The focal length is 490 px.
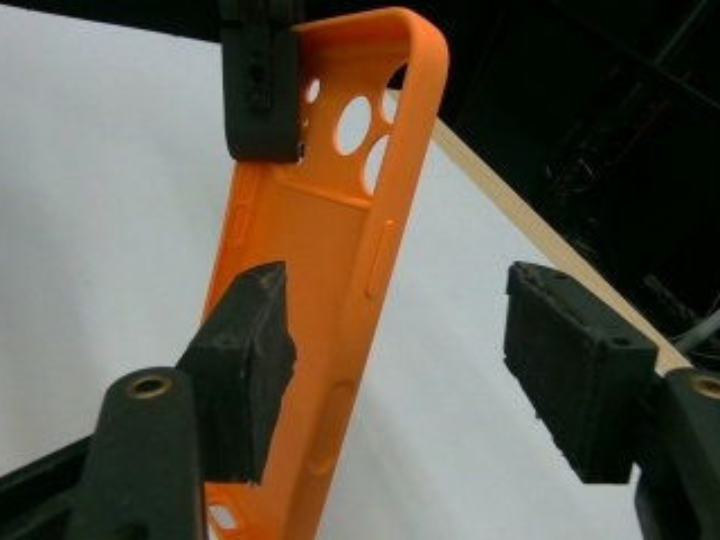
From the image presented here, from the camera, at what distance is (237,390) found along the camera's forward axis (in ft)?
0.227

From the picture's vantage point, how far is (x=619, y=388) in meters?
0.071

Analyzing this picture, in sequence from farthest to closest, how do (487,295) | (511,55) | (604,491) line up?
(511,55) → (487,295) → (604,491)

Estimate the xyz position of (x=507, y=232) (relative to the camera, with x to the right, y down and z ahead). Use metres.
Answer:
(0.139, -0.035, 0.461)

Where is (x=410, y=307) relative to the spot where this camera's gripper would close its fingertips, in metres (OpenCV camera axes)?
(0.026, 0.019, 0.217)

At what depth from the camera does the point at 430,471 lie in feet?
0.802

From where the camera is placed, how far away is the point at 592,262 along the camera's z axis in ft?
6.259

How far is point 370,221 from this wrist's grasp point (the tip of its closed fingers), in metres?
0.019

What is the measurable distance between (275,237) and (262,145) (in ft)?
0.097

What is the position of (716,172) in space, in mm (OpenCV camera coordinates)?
(1085, -298, 1482)

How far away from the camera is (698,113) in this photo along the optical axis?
953 millimetres

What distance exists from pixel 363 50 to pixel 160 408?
0.110m

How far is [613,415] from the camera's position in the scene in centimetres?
7.2

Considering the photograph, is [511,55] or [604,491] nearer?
[604,491]

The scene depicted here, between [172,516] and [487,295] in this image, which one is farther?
[487,295]

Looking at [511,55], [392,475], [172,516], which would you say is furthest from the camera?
[511,55]

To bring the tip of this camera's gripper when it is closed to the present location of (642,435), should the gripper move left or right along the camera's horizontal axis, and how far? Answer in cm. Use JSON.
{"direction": "right", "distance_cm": 3.2}

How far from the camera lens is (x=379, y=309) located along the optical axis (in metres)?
0.111

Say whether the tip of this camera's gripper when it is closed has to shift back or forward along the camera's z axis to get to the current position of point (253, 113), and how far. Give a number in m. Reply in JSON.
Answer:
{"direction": "forward", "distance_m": 0.037}

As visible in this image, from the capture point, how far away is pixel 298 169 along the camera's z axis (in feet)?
0.512

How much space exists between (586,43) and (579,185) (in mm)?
947

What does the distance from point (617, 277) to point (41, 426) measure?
1.881 m

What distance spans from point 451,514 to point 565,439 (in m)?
0.177

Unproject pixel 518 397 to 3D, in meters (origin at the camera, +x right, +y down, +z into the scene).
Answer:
(0.099, 0.079, 0.306)

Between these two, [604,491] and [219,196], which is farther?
[219,196]

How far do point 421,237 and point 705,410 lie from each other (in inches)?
13.46

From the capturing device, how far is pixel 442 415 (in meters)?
0.273
